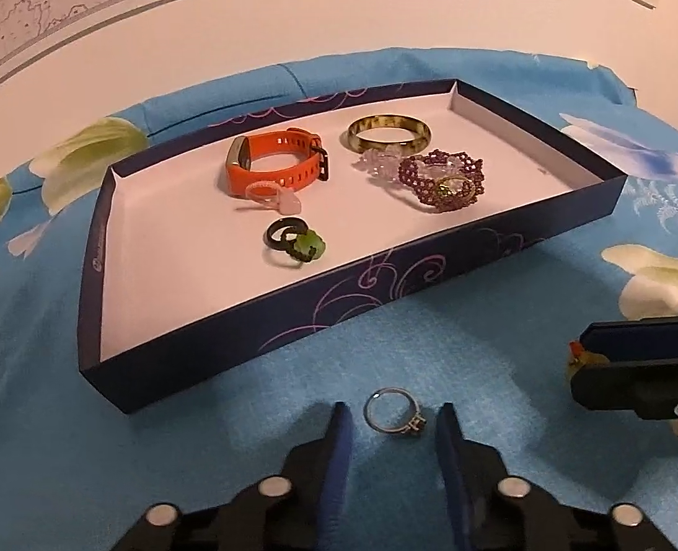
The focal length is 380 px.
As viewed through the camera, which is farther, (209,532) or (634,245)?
(634,245)

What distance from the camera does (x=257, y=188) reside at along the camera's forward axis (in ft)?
0.695

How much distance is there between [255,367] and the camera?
14.4 centimetres

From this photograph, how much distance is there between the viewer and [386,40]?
1.136ft

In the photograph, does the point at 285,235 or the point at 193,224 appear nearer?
the point at 285,235

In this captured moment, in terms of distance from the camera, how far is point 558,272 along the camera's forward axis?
0.169 meters

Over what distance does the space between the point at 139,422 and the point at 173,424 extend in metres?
0.016

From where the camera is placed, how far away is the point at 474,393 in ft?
0.419

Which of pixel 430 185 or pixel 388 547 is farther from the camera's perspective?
pixel 430 185

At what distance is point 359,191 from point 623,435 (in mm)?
187

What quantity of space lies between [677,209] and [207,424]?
1.124ft

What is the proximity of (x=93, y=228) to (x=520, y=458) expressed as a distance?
0.228 meters

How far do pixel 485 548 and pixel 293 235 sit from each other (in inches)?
6.57

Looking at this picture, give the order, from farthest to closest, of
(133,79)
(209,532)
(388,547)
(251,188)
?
(133,79)
(251,188)
(388,547)
(209,532)

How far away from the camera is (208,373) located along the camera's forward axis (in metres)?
0.139

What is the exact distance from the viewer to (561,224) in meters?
0.183

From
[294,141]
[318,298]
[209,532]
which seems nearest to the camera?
[209,532]

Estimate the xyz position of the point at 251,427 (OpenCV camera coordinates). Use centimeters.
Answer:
(-3.2, 5.3, 12.6)

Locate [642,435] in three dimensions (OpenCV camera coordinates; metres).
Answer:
(0.117, 0.060, 0.103)

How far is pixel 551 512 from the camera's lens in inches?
2.19

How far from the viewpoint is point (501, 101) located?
26.8 centimetres

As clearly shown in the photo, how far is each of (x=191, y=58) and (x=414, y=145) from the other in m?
0.226

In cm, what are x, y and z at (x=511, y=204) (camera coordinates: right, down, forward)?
(10.1, -4.5, 20.9)
